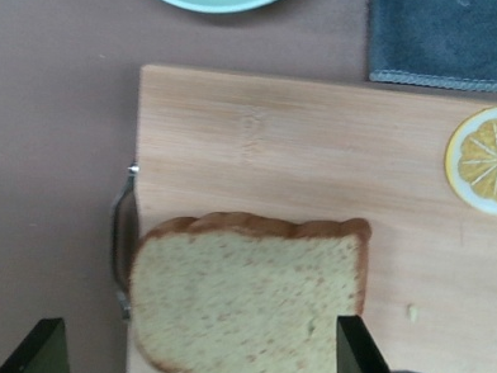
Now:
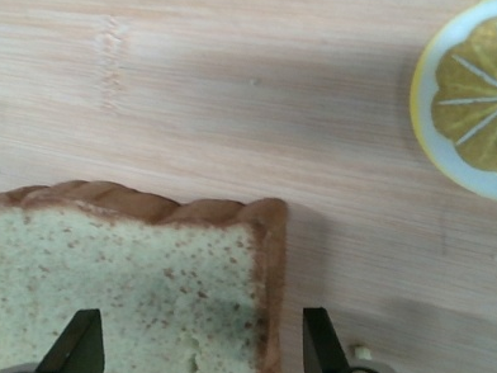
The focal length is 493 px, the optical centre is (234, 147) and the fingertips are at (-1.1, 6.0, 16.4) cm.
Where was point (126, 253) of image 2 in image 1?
[268, 258]
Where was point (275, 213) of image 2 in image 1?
[366, 227]
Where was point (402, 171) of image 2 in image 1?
[439, 200]
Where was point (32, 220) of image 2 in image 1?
[195, 240]
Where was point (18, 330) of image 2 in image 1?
[173, 319]
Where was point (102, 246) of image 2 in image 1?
[250, 255]
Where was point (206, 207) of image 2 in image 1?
[320, 225]
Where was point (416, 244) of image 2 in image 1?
[446, 241]
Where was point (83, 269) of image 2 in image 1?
[233, 271]
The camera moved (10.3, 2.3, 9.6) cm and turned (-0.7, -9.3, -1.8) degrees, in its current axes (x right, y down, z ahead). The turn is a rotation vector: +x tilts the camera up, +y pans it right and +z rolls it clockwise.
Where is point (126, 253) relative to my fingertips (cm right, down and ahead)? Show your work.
In image 1: (268, 258)
Lens distortion: small
With the camera's turn undone = (268, 258) rotated by (0.7, 9.3, 1.8) degrees = (346, 257)
Shift in x = 346 − 126 = 220 px
Pixels from centre = 346 − 234 = 112 px
Depth = (focal length × move right − pixels from centre × move ahead) ÷ shift = (493 × 10.3 − 112 × 9.6) ÷ 220 = (5077.9 − 1075.2) ÷ 220 = 4002.7 ÷ 220 = 18.2 cm
Right of the camera = (x − centre x) × depth ÷ focal length = (126 − 234) × 18.2 ÷ 493 = -4.0 cm
Down from the camera = (y − centre y) × depth ÷ focal length = (253 − 147) × 18.2 ÷ 493 = 3.9 cm
From the fingertips = (right, down, depth) − fingertips = (-4.0, 3.9, 18.2) − (-1.1, 6.0, 16.4) = (-2.9, -2.1, 1.8) cm
Between the fingers? no
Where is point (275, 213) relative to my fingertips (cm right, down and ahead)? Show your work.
In image 1: (366, 227)
Lens distortion: small
With the camera's turn undone = (366, 227) rotated by (0.7, 9.3, 1.8) degrees = (453, 231)
Shift in x = 453 − 275 = 178 px
Pixels from centre = 453 − 234 = 219 px
Depth = (focal length × move right − pixels from centre × move ahead) ÷ shift = (493 × 10.3 − 219 × 9.6) ÷ 178 = (5077.9 − 2102.4) ÷ 178 = 2975.5 ÷ 178 = 16.7 cm
Right of the camera = (x − centre x) × depth ÷ focal length = (275 − 234) × 16.7 ÷ 493 = 1.4 cm
Down from the camera = (y − centre y) × depth ÷ focal length = (213 − 147) × 16.7 ÷ 493 = 2.2 cm
From the fingertips = (right, down, depth) − fingertips = (1.4, 2.2, 16.7) − (-1.1, 6.0, 16.4) = (2.5, -3.8, 0.3) cm
Between the fingers? no
